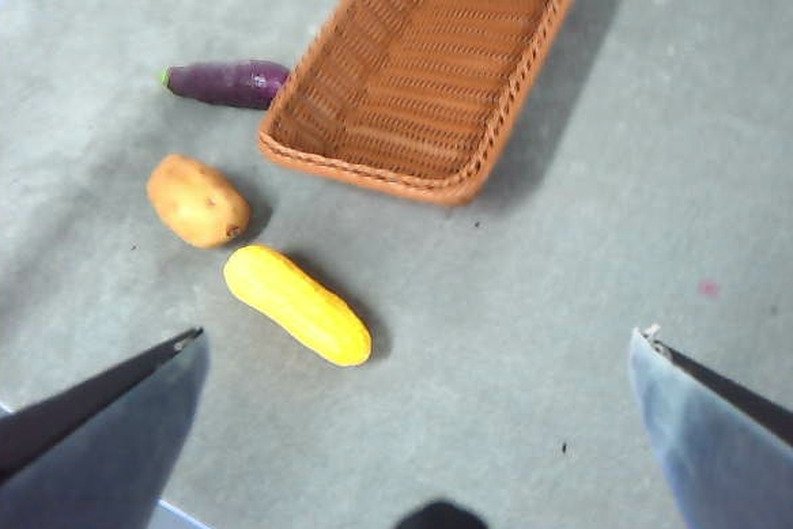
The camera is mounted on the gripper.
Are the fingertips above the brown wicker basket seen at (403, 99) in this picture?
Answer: no
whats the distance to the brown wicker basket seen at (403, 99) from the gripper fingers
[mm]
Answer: 407 mm
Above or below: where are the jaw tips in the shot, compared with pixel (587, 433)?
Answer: above
